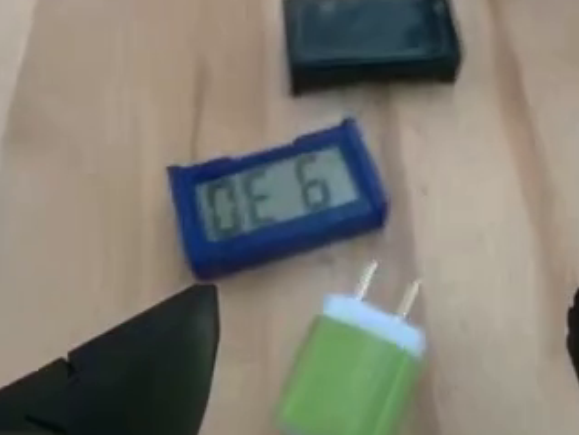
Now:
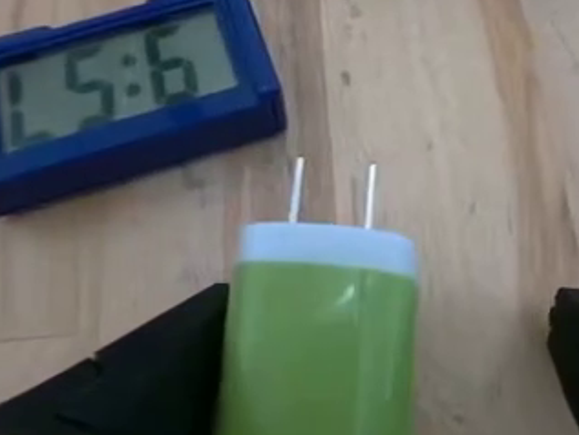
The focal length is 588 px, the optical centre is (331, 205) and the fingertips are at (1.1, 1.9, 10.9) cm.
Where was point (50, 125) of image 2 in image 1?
[236, 223]
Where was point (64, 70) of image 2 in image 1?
[243, 186]
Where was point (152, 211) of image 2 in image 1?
[300, 279]
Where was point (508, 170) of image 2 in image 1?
[533, 257]
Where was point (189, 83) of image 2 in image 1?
[324, 196]
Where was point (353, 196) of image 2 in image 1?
[429, 270]
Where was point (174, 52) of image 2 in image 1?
[314, 174]
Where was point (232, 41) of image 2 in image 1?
[354, 168]
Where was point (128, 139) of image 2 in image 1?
[288, 235]
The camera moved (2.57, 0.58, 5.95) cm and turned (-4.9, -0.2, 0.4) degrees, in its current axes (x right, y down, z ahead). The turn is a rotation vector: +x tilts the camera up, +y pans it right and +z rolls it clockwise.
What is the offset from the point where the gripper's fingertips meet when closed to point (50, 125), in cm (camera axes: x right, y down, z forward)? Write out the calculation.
In image 1: (236, 223)
Lens distortion: small
With the camera's turn undone = (236, 223) rotated by (4.9, 0.2, -0.4) degrees = (238, 173)
Disparity in x = 238 - 50 = 188 px
Pixels from centre = 238 - 331 = -93 px
Depth = (focal length · move right - pixels from centre · move ahead) / disparity = (588 · 2.57 - (-93) · 5.95) / 188 = (1511.16 - (-553.35)) / 188 = 2064.51 / 188 = 11.0 cm
Right of the camera = (x - centre x) · depth / focal length = (50 - 331) · 11.0 / 588 = -5.3 cm
Down from the camera = (y - centre y) · depth / focal length = (125 - 205) · 11.0 / 588 = -1.5 cm
Offset = (right, down, depth) - fingertips = (-5.3, -1.5, 11.0) - (1.1, 1.9, 10.9) = (-6.4, -3.4, 0.1) cm
Between the fingers? no
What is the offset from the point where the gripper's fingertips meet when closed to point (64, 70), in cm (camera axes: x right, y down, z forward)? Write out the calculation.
In image 1: (243, 186)
Lens distortion: small
With the camera's turn undone = (243, 186) rotated by (4.9, 0.2, -0.4) degrees = (244, 136)
Disparity in x = 244 - 64 = 180 px
Pixels from centre = 244 - 331 = -87 px
Depth = (focal length · move right - pixels from centre · move ahead) / disparity = (588 · 2.57 - (-87) · 5.95) / 180 = (1511.16 - (-517.65)) / 180 = 2028.81 / 180 = 11.3 cm
Right of the camera = (x - centre x) · depth / focal length = (64 - 331) · 11.3 / 588 = -5.1 cm
Down from the camera = (y - centre y) · depth / focal length = (70 - 205) · 11.3 / 588 = -2.6 cm
Offset = (right, down, depth) - fingertips = (-5.1, -2.6, 11.3) - (1.1, 1.9, 10.9) = (-6.2, -4.5, 0.4) cm
Between the fingers? no
